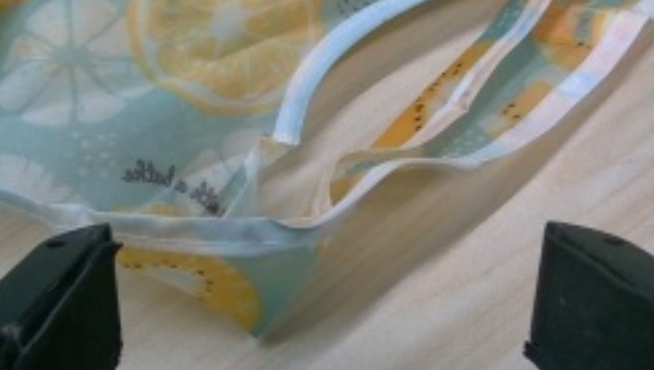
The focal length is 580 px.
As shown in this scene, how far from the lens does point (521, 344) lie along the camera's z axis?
13.2 cm

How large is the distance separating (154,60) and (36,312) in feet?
0.324

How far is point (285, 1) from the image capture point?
159 millimetres

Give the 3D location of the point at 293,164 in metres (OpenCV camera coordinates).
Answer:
(-0.009, -0.005, 0.159)

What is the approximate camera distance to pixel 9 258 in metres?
0.150

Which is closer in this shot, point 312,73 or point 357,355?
point 357,355

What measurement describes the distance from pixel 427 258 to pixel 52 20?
116 mm

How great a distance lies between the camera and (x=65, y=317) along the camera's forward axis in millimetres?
73

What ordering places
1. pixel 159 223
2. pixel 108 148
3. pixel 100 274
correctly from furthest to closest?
pixel 108 148 → pixel 159 223 → pixel 100 274

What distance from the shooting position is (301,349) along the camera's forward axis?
134mm

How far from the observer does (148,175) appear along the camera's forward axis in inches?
5.74

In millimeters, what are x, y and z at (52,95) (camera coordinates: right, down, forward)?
(-69, -23, 142)

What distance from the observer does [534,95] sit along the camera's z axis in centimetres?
15.9

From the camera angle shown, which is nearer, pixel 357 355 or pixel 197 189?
pixel 357 355

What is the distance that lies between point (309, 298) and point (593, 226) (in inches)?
2.80

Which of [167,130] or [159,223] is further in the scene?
[167,130]

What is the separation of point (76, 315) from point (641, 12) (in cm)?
16.5

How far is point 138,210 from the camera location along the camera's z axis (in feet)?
0.468

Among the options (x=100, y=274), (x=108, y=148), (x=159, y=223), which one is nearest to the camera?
(x=100, y=274)

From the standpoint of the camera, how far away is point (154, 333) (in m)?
0.138

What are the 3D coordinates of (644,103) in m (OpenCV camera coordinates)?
(0.085, -0.022, 0.163)

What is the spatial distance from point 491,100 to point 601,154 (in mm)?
31

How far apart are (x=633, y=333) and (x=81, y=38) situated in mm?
140
